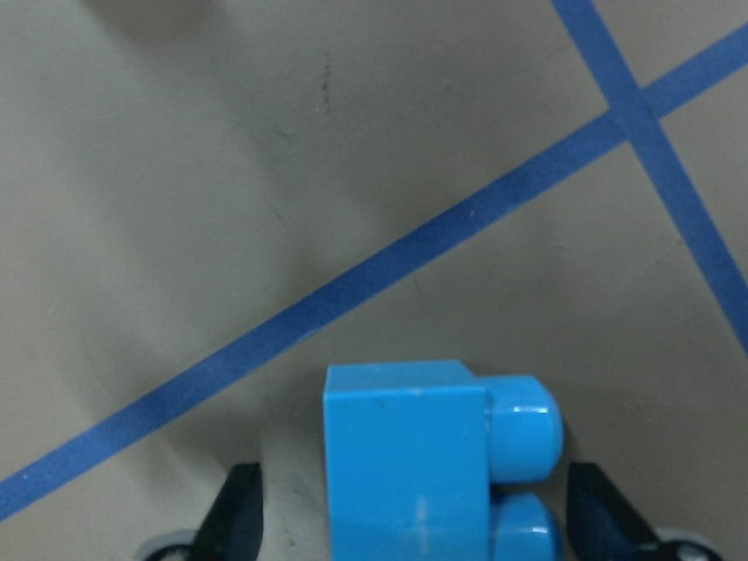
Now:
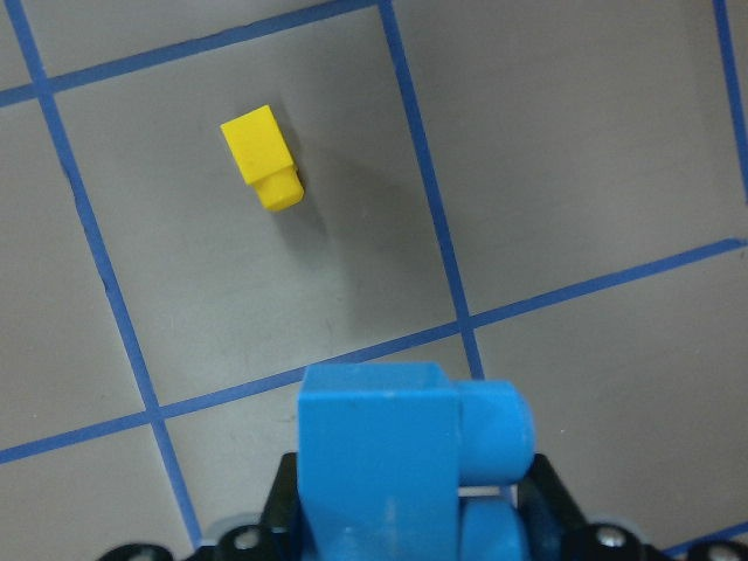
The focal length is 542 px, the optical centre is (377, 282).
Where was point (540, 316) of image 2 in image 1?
out of view
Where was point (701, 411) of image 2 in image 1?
out of view
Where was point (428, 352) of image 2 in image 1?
[556, 215]
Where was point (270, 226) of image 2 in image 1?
out of view
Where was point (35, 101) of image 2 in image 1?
out of view
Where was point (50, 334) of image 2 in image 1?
out of view
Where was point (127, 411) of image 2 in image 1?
out of view
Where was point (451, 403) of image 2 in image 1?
moved
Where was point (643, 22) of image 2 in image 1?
out of view
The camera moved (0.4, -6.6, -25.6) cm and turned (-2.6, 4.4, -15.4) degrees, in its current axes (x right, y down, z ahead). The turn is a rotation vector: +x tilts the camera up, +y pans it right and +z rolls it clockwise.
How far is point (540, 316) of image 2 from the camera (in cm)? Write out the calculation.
In image 1: out of view, so can't triangulate
Estimated depth ~ 41.6 cm
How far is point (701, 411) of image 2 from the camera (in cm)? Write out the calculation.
In image 1: out of view, so can't triangulate
Estimated depth ~ 43.9 cm
